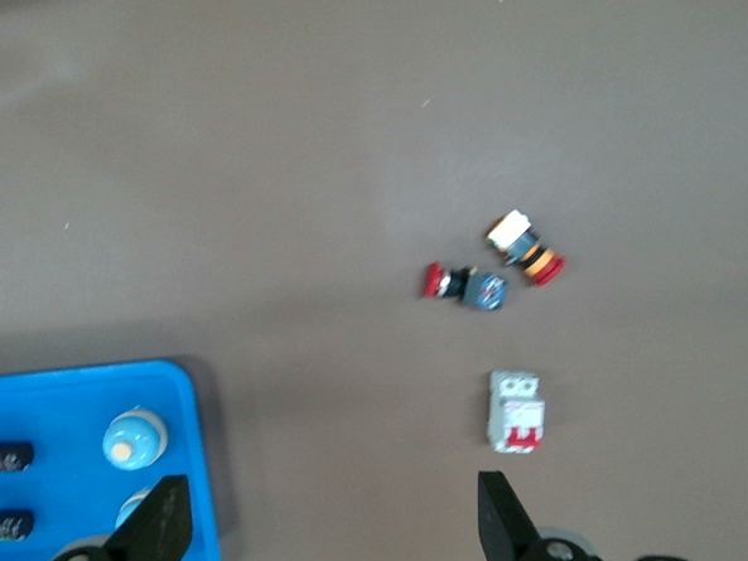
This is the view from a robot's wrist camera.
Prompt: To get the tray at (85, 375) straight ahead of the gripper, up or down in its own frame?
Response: Down

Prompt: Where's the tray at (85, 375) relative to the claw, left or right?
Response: Left

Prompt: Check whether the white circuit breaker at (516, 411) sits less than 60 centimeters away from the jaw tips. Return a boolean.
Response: True

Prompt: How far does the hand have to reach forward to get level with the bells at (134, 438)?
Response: ~34.1 centimeters

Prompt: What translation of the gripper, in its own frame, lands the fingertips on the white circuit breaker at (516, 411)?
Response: Right: 15.9 centimeters; down: 7.9 centimeters; forward: 29.8 centimeters

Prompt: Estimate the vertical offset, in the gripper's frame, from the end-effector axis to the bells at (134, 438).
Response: Down: 12.2 centimeters

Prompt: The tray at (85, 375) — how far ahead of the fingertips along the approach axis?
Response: ~34.5 centimeters

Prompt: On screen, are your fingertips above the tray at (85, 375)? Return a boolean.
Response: False

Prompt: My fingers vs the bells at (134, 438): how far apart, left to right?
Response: Left: 23.2 centimeters

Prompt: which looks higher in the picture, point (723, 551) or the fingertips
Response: The fingertips

